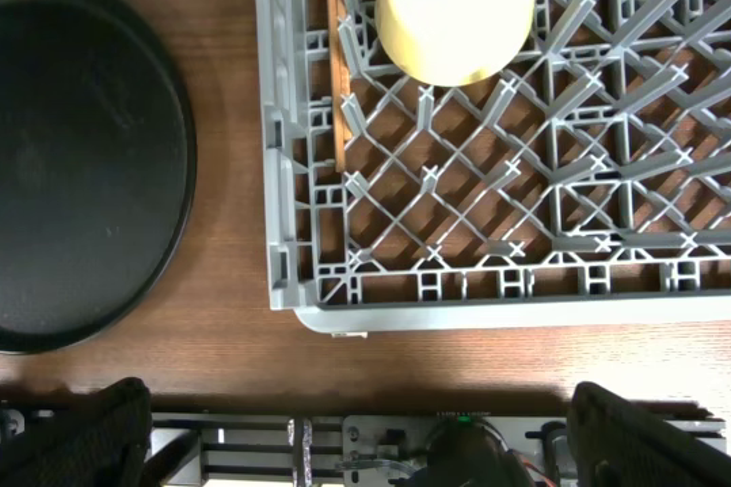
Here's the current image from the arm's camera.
Q1. Where does the grey rack near (x=615, y=221) sit, left or right, with respect to the gripper?
A1. right

